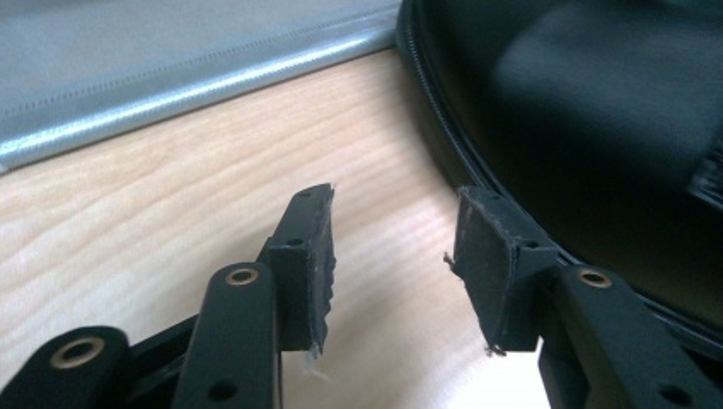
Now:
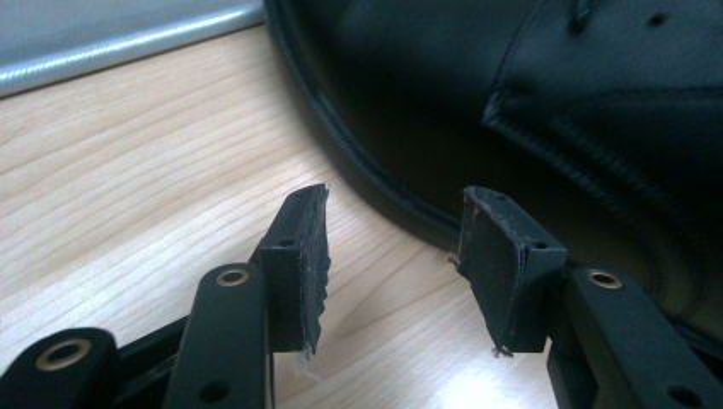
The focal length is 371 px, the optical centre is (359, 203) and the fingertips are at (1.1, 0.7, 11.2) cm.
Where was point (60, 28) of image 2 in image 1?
[197, 54]
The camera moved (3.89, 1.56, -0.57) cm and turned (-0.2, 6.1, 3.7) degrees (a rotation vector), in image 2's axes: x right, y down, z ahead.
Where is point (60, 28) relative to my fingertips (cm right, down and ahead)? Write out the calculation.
Match in image 1: (197, 54)
Lens distortion: small
Corrected for the turn = (197, 54) rotated by (0.2, -6.1, -3.7) degrees = (137, 57)
Parallax in x = 137 − 60 = 77 px
Pixels from centre = 137 − 359 = -222 px
Depth = (focal length × move right − pixels from centre × move ahead) ÷ parallax = (371 × 3.89 − (-222) × (-0.57)) ÷ 77 = (1443.19 − 126.54) ÷ 77 = 1316.65 ÷ 77 = 17.1 cm
Right of the camera ≈ -14.0 cm
Down from the camera ≈ -8.2 cm
From the fingertips = (right, down, depth) − fingertips = (-14.0, -8.2, 17.1) − (1.1, 0.7, 11.2) = (-15.1, -8.9, 5.9) cm
Between the fingers? no
